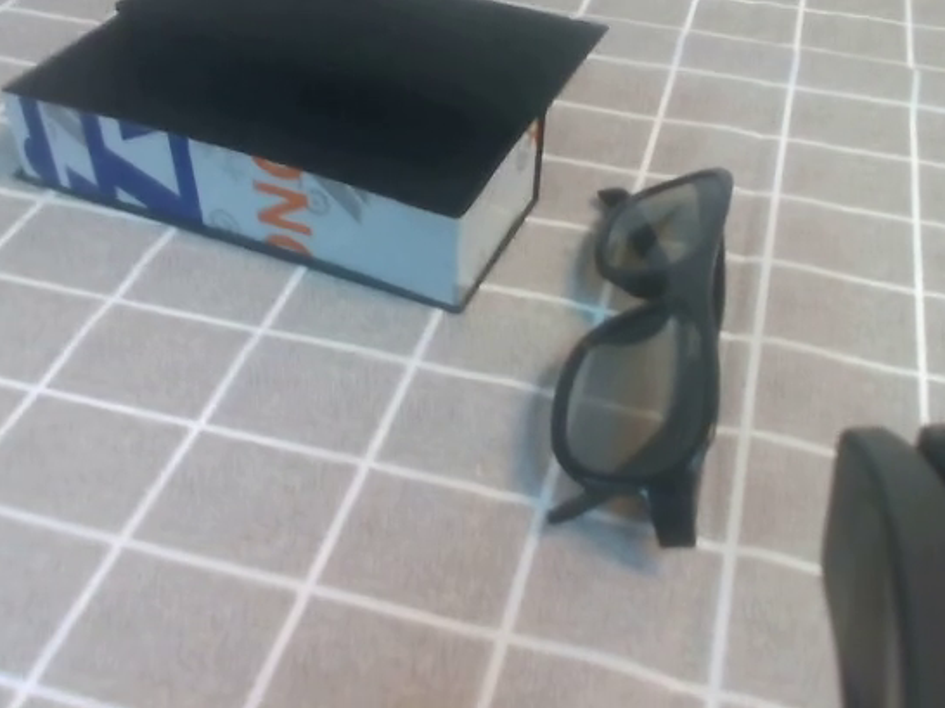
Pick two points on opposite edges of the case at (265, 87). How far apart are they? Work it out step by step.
True span ≈ 17.0 cm
Edge pixels: (87, 33), (541, 173)
Apparent span = √((541 − 87)² + (173 − 33)²) = 475 px
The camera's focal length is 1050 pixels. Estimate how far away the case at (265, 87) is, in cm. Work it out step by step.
Distance = focal length × true span ÷ apparent span = 1050 × 17.0 ÷ 475 = 37.6 cm
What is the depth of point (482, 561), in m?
0.26
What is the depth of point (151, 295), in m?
0.33
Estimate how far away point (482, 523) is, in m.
0.27
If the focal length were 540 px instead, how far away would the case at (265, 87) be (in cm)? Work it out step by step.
Distance = focal length × true span ÷ apparent span = 540 × 17.0 ÷ 475 = 19.3 cm
